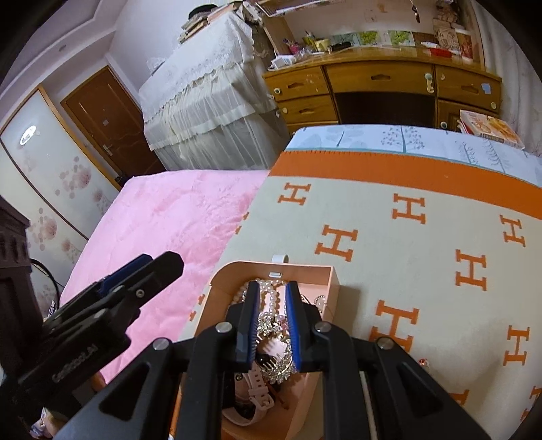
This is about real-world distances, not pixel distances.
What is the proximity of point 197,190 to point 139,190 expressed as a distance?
708 millimetres

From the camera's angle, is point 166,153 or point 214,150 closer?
point 214,150

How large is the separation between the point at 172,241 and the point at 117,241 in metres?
0.553

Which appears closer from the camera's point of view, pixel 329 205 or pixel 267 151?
pixel 329 205

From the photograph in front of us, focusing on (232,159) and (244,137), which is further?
(232,159)

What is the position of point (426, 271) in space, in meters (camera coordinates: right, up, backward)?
(0.165, -0.040, -0.173)

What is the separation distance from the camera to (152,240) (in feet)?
2.261

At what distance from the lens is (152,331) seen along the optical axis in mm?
439

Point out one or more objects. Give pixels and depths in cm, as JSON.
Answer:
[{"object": "small trinket", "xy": [425, 361], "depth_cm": 12.3}, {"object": "peach jewelry box", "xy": [332, 280], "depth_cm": 17.5}, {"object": "pink watch strap", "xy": [254, 389], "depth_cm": 13.6}]

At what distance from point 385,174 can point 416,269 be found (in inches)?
6.07

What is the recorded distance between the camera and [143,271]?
0.342 ft

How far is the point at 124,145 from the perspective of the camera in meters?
2.250

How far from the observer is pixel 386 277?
0.630 feet

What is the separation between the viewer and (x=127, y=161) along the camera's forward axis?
7.767 feet

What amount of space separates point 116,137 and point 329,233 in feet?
10.737

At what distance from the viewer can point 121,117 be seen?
6.791ft

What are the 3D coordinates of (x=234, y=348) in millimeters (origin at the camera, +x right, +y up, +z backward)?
(-15, -45, -71)

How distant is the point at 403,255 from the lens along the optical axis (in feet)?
0.642
